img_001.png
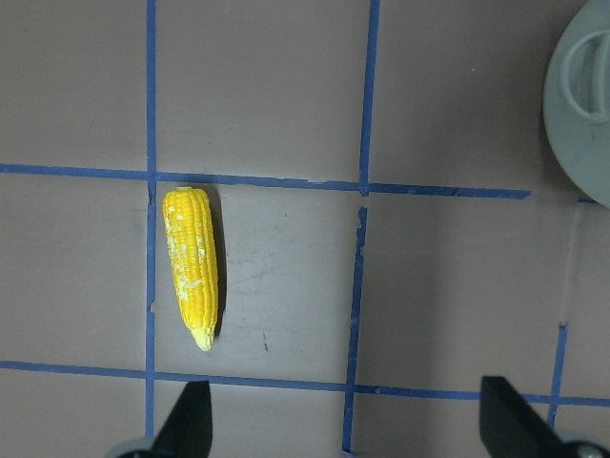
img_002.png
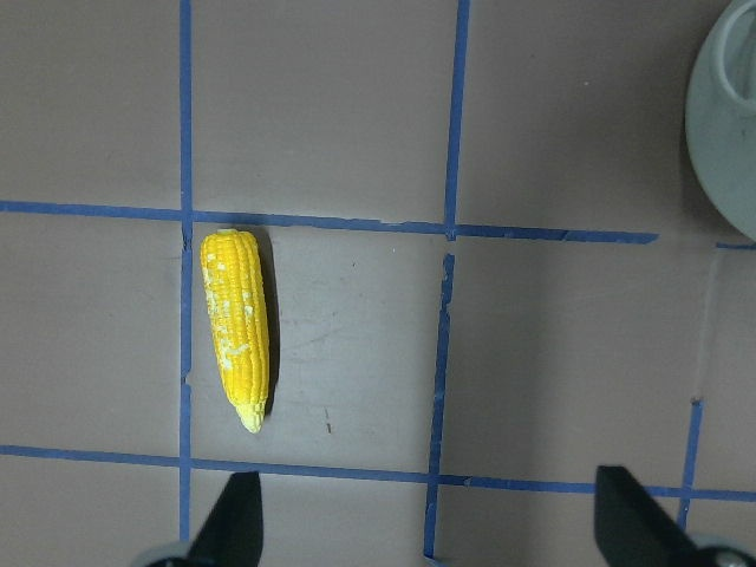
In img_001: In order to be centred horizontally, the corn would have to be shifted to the right.
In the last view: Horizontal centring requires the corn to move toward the right.
